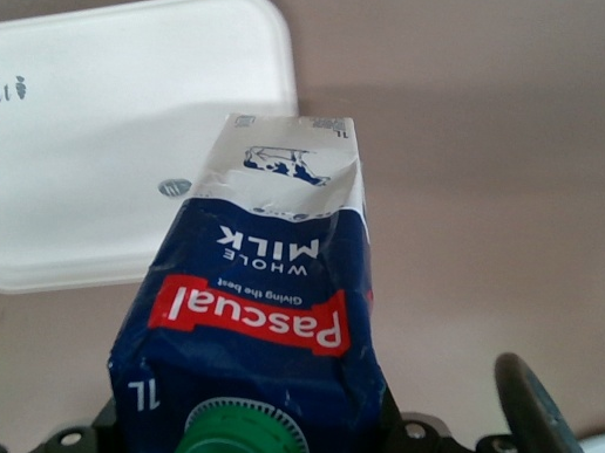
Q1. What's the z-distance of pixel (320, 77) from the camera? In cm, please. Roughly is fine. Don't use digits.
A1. thirty-two centimetres

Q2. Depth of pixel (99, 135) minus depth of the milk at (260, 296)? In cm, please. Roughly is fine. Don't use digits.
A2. twenty centimetres

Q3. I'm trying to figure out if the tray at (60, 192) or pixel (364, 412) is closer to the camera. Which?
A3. pixel (364, 412)

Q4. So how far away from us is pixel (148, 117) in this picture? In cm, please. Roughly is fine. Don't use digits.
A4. thirty-two centimetres

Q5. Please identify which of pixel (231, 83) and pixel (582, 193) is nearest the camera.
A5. pixel (231, 83)

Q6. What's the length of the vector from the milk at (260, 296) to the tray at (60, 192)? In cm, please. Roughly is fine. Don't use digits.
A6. thirty centimetres

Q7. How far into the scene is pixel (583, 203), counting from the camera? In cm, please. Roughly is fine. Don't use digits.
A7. thirty-nine centimetres

